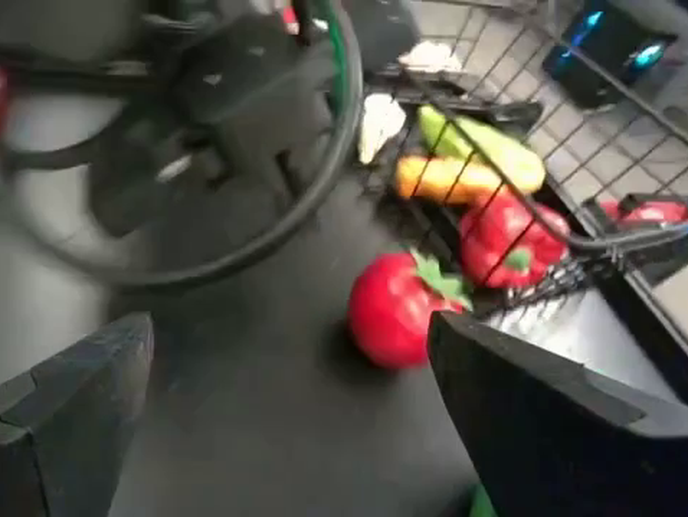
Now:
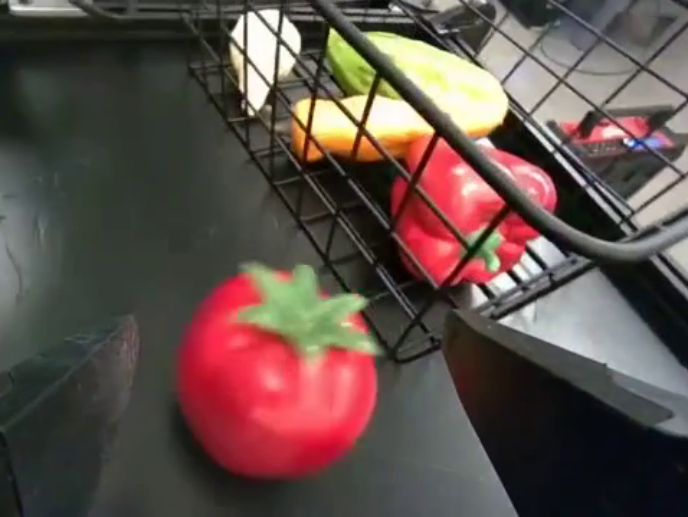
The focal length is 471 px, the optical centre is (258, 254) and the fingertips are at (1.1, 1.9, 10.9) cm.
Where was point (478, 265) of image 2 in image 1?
[516, 273]
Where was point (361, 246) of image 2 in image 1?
[441, 255]
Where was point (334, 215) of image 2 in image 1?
[426, 233]
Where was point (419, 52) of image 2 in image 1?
[486, 134]
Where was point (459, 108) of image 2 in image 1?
[512, 173]
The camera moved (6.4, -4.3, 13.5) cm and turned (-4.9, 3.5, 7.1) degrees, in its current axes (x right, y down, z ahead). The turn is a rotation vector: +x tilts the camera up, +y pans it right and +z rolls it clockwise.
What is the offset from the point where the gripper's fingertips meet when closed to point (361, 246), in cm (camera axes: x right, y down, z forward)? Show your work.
Match in image 1: (441, 255)
Lens distortion: small
Corrected for the turn = (441, 255) rotated by (4.9, -3.5, -7.1) degrees = (406, 195)
Parallax in y = 195 - 246 = -51 px
Pixels from centre = 195 - 254 = -59 px
Depth = (focal length · move down - pixels from centre · move ahead) / parallax = (471 · (-4.3) - (-59) · 13.5) / (-51) = (-2025.3 - (-796.5)) / (-51) = -1228.8 / (-51) = 24.1 cm
Right of the camera = (x - centre x) · depth / focal length = (361 - 258) · 24.1 / 471 = 5.3 cm
Down from the camera = (y - centre y) · depth / focal length = (246 - 254) · 24.1 / 471 = -0.4 cm
Offset = (right, down, depth) - fingertips = (5.3, -0.4, 24.1) - (1.1, 1.9, 10.9) = (4.2, -2.3, 13.2) cm
Between the fingers? no
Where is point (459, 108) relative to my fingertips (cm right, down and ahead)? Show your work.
Match in image 1: (512, 173)
Lens distortion: small
Corrected for the turn = (512, 173) rotated by (4.9, -3.5, -7.1) degrees = (467, 105)
Parallax in x = 467 - 459 = 8 px, too small to triangulate
Depth by eye ≈ 26.8 cm
Right of the camera = (x - centre x) · depth / focal length = (459 - 258) · 26.8 / 471 = 11.4 cm
Down from the camera = (y - centre y) · depth / focal length = (108 - 254) · 26.8 / 471 = -8.3 cm
Offset = (right, down, depth) - fingertips = (11.4, -8.3, 26.8) - (1.1, 1.9, 10.9) = (10.3, -10.2, 15.9) cm
Between the fingers? no
